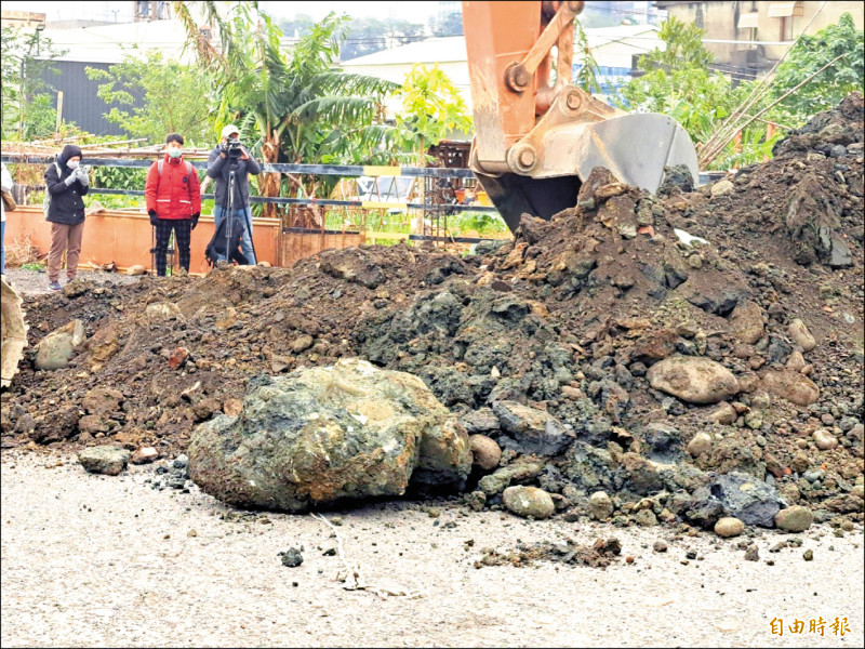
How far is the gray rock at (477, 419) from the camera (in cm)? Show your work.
Endpoints: (460, 419), (498, 420)
Physical size ≈ 20.7 cm
Size in pixels = √((498 − 460)² + (420 − 419)²) = 38 px
Focal length ≈ 1130 px
Distance = focal length × physical size / size in pixels = 1130 × 20.7 / 38 = 615.6 cm
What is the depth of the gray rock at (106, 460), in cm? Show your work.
Endpoints: (78, 455), (128, 461)
Physical size ≈ 28.3 cm
Size in pixels = √((128 − 78)² + (461 − 455)²) = 50 px
Distance = focal length × physical size / size in pixels = 1130 × 28.3 / 50 = 639.6 cm
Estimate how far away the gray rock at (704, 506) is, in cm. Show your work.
Endpoints: (688, 523), (715, 496)
Physical size ≈ 18.0 cm
Size in pixels = √((715 − 688)² + (523 − 496)²) = 38 px
Distance = focal length × physical size / size in pixels = 1130 × 18.0 / 38 = 535.3 cm
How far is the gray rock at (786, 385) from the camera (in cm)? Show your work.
Endpoints: (763, 374), (818, 397)
Physical size ≈ 35.2 cm
Size in pixels = √((818 − 763)² + (397 − 374)²) = 60 px
Distance = focal length × physical size / size in pixels = 1130 × 35.2 / 60 = 662.9 cm
